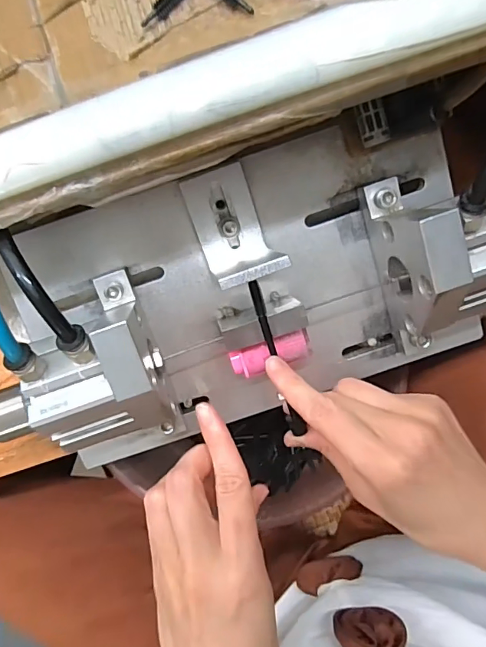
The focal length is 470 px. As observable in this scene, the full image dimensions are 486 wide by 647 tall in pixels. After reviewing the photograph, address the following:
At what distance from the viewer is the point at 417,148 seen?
11.37 inches

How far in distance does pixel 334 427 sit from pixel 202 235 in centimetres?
13.1

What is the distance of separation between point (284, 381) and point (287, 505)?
0.30m

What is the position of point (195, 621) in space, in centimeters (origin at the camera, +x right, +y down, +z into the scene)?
(-2.2, 13.5, 21.5)

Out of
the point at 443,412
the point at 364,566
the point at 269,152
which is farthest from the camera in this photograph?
the point at 364,566

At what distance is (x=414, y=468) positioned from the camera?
22.3cm

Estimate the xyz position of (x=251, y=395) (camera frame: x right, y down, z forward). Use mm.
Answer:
(5, 47, 314)

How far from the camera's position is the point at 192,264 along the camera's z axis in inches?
11.24

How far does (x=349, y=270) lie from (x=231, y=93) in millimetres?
147

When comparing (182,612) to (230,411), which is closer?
(182,612)

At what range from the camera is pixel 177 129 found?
0.18m

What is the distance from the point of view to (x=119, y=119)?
7.14 inches

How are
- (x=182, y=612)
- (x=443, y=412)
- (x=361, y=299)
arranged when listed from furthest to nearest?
(x=361, y=299)
(x=443, y=412)
(x=182, y=612)

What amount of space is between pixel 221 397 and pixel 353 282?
0.368 ft

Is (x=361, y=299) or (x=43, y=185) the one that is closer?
(x=43, y=185)

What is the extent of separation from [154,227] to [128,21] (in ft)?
0.35

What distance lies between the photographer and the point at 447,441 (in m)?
0.24

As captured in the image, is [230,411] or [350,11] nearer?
[350,11]

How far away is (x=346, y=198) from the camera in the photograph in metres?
0.29

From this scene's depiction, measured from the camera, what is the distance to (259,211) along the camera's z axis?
0.922 ft

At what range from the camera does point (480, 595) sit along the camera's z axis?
1.206ft

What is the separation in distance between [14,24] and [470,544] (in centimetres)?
32.7

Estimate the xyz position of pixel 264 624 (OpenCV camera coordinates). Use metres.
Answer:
(0.009, 0.135, 0.216)
